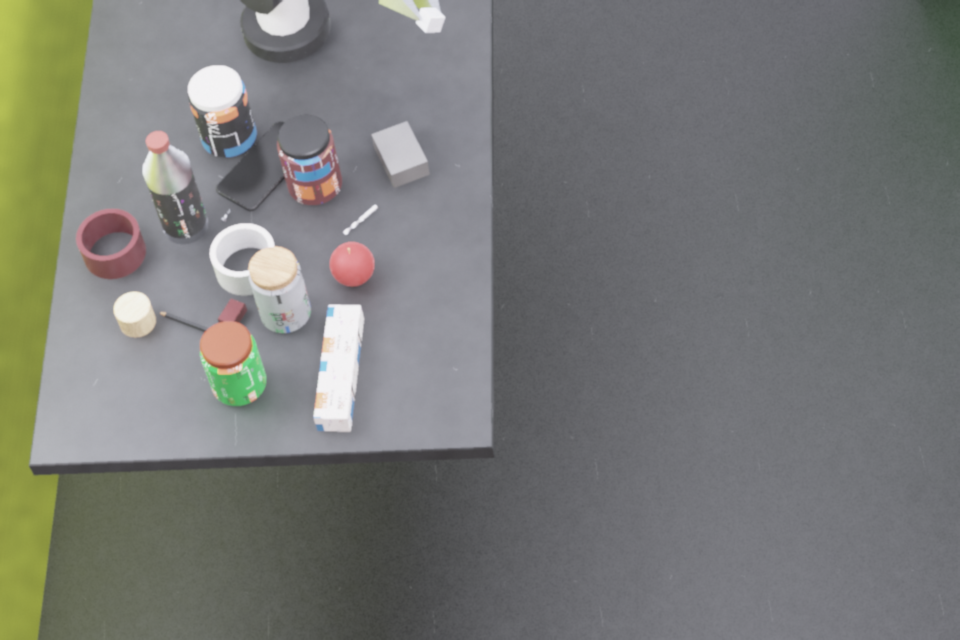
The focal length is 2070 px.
Q: Distance from camera to the cylinder at (134, 314): does it exceed 1 metre?
A: Yep
Q: Taking 5 metres as the threshold, is point (290, 155) beyond it from the camera?
A: Nope
Q: Estimate depth: the cube at (431, 20). Measure in meters.
A: Its depth is about 2.89 metres.
Q: Estimate the distance from the camera to point (164, 170). Measure in meters.
A: The depth is 2.88 metres.
Q: How far is it from the cube at (431, 20) over to the cylinder at (134, 314)? Measure in meters.
A: About 0.58 metres apart.
Q: Range to point (162, 189)? Measure in meters.
A: Roughly 2.90 metres.
